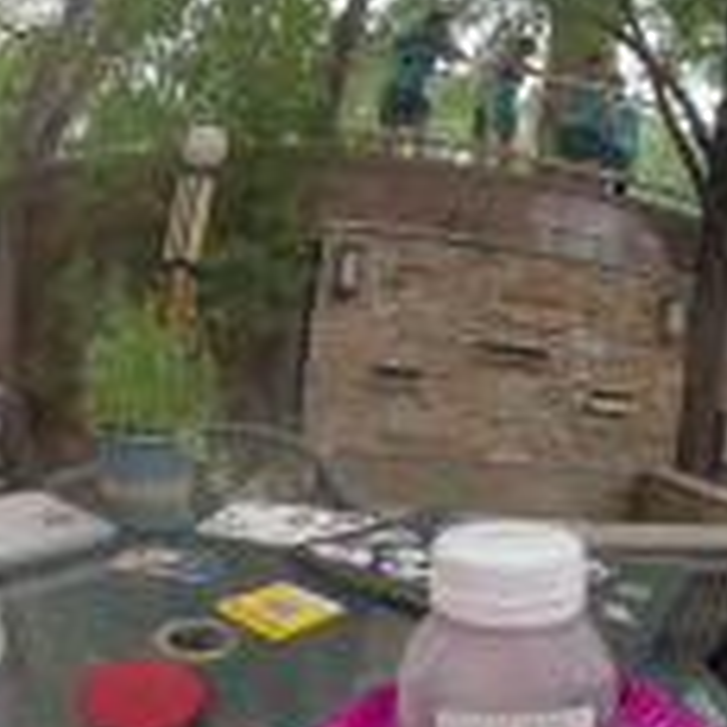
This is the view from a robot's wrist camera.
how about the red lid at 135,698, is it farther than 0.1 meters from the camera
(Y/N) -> Y
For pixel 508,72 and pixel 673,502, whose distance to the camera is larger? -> pixel 508,72
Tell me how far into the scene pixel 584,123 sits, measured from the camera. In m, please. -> 3.58 meters
